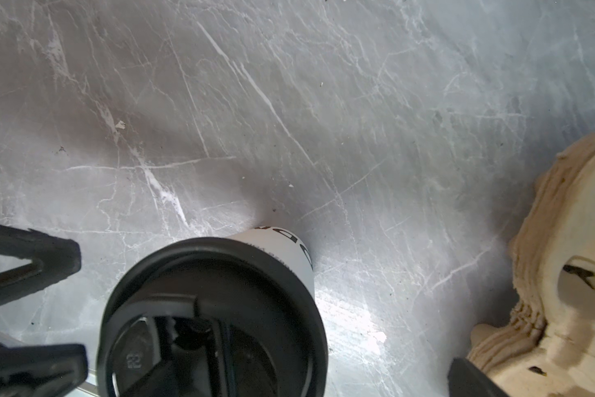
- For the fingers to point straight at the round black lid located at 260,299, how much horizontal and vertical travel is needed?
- 1.9 centimeters to the left; 2.3 centimeters up
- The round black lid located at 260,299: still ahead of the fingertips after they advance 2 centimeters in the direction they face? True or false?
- false
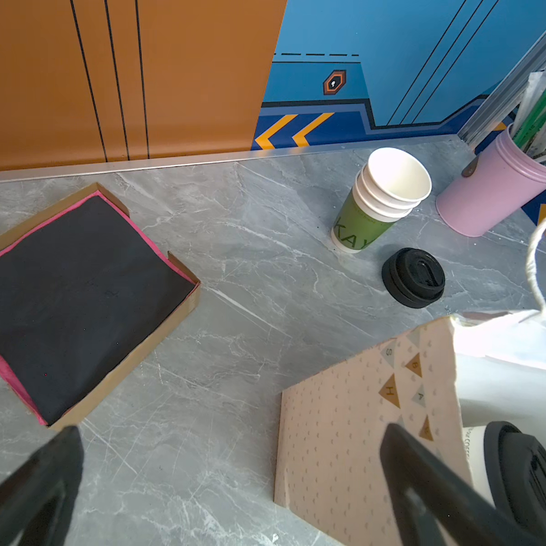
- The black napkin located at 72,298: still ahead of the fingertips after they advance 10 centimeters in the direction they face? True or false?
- true
